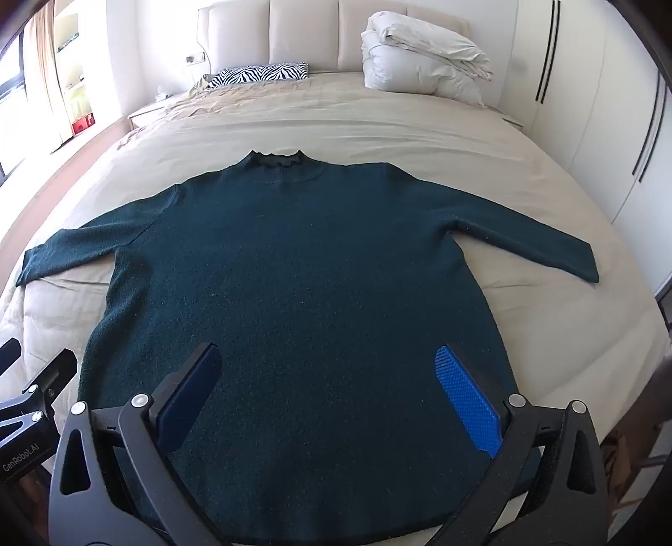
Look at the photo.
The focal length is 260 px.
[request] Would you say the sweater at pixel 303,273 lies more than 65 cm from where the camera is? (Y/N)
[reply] N.
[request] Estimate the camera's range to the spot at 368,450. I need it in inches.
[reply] About 7.1 in.
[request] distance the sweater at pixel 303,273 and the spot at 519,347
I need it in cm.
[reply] About 27.7 cm.
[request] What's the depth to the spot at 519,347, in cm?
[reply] About 23.9 cm.
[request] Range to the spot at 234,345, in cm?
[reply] About 24.0 cm.
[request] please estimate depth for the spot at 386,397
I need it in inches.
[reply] About 8.4 in.
